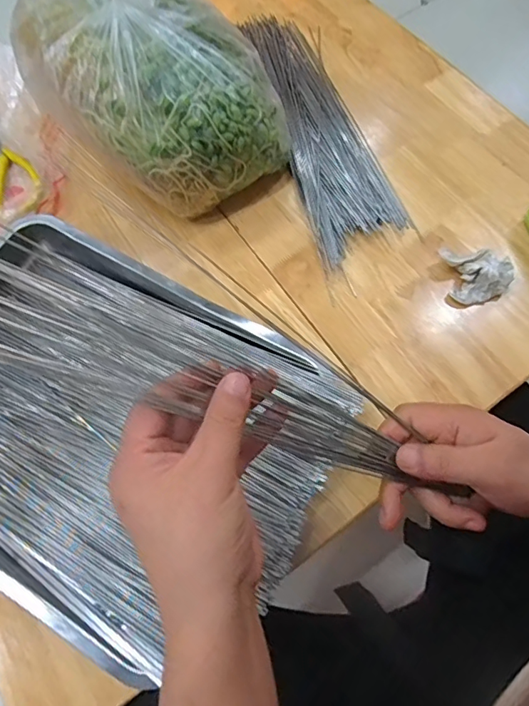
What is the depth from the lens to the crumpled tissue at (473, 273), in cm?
51.2
